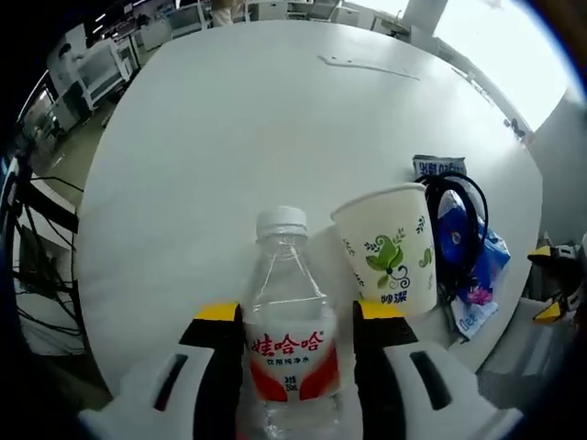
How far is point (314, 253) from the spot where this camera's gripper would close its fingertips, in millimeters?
37

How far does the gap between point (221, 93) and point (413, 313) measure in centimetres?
32.2

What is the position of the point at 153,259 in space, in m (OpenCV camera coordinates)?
(-0.127, 0.036, 0.130)

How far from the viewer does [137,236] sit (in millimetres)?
135

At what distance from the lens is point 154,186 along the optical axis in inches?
6.12

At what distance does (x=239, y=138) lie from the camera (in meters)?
0.186

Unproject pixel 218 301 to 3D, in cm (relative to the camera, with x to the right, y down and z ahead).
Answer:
(-6.1, 6.2, 12.7)

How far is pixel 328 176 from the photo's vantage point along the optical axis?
178 mm

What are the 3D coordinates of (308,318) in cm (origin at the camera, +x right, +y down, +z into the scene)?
(0.4, 4.7, 8.2)

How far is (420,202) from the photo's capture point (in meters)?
0.102

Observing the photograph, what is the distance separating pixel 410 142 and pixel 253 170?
0.207m

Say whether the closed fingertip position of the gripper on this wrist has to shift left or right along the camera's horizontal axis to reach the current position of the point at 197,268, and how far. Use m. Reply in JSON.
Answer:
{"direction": "left", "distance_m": 0.078}

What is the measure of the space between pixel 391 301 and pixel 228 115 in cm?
24.4

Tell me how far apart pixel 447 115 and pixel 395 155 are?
271mm

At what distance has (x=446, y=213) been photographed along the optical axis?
0.458 ft

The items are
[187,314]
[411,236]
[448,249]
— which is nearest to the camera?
[411,236]

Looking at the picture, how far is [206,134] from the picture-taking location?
18.6cm

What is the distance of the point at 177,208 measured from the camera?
15.0 cm

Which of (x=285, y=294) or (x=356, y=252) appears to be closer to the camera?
(x=285, y=294)

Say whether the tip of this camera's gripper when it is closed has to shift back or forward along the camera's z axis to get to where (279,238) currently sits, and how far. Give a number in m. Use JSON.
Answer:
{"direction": "back", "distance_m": 0.021}

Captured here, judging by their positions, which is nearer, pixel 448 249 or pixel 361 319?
pixel 361 319

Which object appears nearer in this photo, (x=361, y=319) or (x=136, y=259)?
(x=361, y=319)

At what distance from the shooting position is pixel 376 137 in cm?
21.0

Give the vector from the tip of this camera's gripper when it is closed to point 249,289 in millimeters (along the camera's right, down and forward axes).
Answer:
(-34, 2, 9)

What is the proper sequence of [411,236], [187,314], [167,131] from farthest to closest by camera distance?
[167,131]
[187,314]
[411,236]

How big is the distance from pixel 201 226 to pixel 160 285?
0.064 metres

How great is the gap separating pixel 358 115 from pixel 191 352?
284mm
